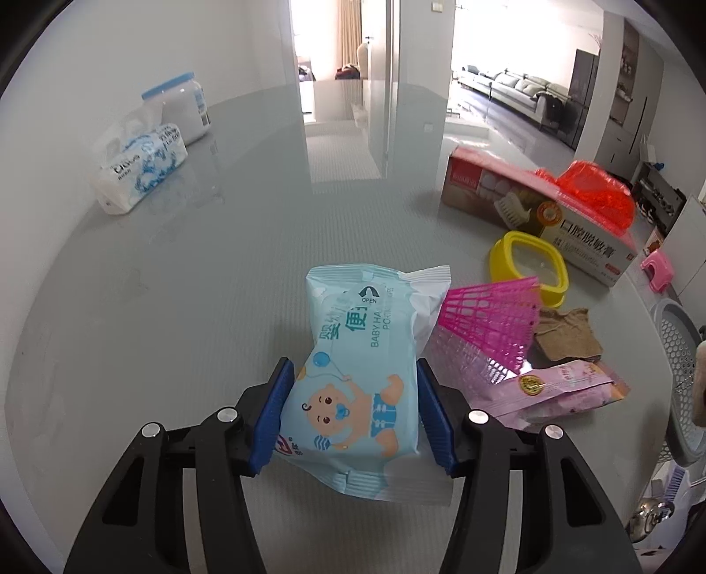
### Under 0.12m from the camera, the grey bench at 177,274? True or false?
False.

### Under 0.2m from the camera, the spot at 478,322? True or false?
True.

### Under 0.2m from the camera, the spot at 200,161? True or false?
False.

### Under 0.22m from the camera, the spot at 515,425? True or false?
True.

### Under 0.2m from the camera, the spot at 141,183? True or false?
False.

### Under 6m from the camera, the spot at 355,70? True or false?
True.

